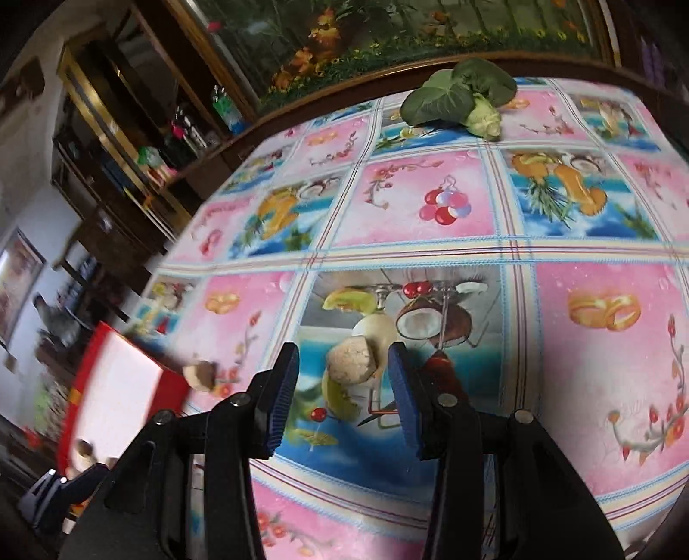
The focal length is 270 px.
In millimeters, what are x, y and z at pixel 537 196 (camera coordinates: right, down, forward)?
(144, -64, 148)

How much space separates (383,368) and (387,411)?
0.023m

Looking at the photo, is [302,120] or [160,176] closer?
[302,120]

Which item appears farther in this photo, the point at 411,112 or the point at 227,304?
the point at 411,112

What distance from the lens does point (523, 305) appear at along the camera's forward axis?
11.4 cm

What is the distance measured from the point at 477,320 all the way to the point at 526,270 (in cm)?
4.4

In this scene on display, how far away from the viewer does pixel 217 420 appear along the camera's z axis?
6.5 cm

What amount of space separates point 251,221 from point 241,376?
20.2cm

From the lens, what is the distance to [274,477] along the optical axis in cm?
11.3

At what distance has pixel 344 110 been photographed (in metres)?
0.396

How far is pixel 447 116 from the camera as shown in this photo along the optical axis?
0.751ft

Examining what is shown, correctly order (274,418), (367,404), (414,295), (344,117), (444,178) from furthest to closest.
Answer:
(344,117) > (444,178) > (414,295) > (367,404) > (274,418)

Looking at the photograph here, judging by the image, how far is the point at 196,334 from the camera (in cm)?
21.7

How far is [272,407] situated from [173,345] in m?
0.215

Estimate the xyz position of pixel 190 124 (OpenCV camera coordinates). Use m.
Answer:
(-0.995, -1.048, 1.296)

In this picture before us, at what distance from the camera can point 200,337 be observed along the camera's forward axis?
0.697ft

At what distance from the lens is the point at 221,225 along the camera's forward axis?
1.115 feet
